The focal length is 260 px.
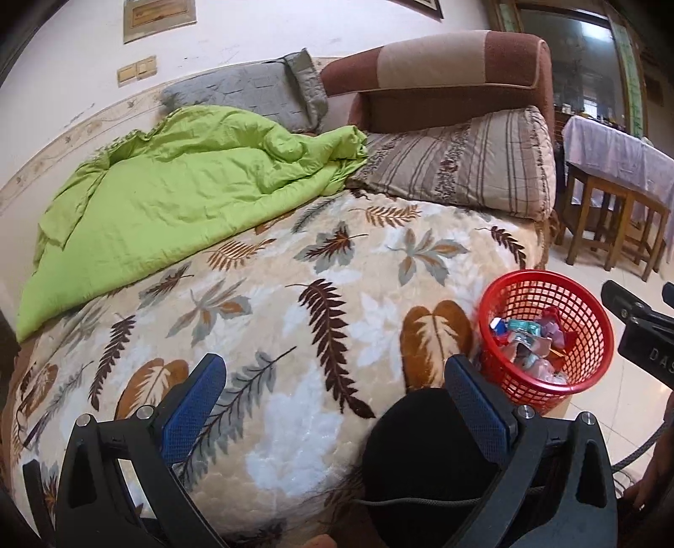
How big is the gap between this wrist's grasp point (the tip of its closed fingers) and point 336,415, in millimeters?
140

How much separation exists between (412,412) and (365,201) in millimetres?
544

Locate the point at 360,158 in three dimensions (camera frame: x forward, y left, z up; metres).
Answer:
(0.756, -0.077, 0.387)

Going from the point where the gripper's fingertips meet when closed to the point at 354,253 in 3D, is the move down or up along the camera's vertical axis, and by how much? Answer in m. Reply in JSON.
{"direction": "up", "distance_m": 0.083}

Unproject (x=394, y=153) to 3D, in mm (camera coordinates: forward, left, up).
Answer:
(734, -186, 403)

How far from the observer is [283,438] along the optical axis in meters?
0.21

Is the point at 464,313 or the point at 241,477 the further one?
the point at 464,313

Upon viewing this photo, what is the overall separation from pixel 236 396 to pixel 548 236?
2.467 ft

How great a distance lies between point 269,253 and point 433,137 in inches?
25.00

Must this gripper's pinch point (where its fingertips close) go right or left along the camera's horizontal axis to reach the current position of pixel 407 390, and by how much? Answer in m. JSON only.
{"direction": "right", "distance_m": 0.076}

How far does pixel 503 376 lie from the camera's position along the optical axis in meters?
0.23

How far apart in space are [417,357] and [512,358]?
0.11 meters

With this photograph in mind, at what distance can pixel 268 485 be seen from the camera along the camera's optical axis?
18.1 cm

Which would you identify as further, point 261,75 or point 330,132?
point 261,75

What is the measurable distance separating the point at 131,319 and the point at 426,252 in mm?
571

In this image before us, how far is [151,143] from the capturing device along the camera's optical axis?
659 mm

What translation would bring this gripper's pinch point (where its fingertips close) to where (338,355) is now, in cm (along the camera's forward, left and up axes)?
(15.2, -0.2, -4.9)

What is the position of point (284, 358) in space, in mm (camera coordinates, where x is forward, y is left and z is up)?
(287, 60, -90)

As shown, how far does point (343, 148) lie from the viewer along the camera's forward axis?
0.71 m

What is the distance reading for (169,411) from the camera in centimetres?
6.6

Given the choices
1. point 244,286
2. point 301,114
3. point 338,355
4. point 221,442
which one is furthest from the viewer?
point 301,114

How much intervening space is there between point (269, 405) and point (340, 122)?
1.02 meters

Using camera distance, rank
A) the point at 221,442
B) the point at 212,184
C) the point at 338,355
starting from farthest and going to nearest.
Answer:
the point at 212,184 → the point at 338,355 → the point at 221,442

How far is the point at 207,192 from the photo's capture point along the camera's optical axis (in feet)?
2.13

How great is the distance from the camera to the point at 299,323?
33.3 centimetres

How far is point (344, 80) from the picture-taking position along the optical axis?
33.69 inches

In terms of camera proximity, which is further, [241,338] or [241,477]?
[241,338]
